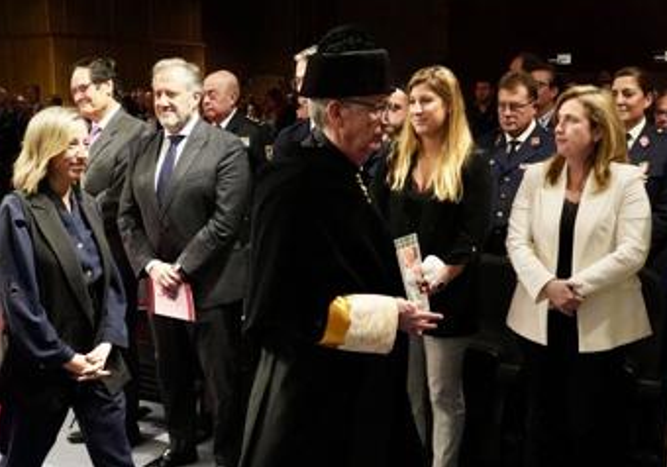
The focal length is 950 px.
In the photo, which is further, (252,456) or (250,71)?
(250,71)

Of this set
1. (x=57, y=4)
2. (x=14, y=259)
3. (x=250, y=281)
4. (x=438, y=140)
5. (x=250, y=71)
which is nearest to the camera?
(x=250, y=281)

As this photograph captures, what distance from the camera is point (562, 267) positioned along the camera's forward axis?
11.6 ft

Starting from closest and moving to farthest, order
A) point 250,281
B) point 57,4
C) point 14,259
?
point 250,281 → point 14,259 → point 57,4

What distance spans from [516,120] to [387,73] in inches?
95.1

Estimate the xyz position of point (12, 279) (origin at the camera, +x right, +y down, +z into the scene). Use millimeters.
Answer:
(-1044, 150, 3043)

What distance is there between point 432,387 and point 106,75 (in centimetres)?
226

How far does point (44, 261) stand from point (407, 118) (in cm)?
154

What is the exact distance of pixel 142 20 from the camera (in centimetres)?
1532

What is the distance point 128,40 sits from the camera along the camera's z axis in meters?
15.0

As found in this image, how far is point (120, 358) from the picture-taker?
329 cm

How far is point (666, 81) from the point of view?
57.3ft

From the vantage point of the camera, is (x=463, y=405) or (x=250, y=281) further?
(x=463, y=405)

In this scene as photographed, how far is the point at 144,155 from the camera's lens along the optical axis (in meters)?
4.28

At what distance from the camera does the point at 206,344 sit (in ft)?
13.6

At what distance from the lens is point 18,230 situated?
305cm

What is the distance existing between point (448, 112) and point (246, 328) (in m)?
1.54

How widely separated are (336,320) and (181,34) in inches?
571

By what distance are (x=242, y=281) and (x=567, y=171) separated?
1466mm

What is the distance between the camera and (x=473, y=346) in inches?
163

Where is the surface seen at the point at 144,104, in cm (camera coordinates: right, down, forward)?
(-227, -153, 1139)

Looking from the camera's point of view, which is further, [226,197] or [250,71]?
[250,71]

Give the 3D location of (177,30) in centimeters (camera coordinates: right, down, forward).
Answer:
(-264, -340, 1618)
